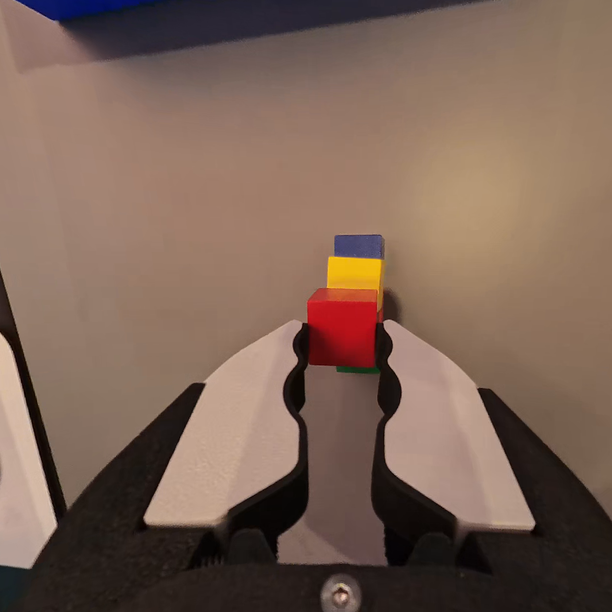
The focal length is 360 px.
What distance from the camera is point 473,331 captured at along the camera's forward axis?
20.2 cm

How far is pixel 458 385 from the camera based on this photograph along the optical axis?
89mm

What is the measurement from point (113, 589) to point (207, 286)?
0.677ft

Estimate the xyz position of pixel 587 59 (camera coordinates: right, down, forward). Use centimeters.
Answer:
(13.9, -11.9, 17.5)

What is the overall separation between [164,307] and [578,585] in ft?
0.84

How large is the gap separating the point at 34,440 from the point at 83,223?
0.18 metres

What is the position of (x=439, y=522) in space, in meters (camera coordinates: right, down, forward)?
(0.024, 0.039, 0.058)

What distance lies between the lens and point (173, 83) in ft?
0.78

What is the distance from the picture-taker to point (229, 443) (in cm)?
7.6

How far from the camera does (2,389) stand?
0.30m

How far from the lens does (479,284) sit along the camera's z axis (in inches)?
7.82

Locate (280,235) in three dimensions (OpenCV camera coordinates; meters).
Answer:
(-0.014, -0.041, 0.230)

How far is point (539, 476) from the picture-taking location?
0.06 meters

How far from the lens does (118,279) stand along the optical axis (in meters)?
0.27

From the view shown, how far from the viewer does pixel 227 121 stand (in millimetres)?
231
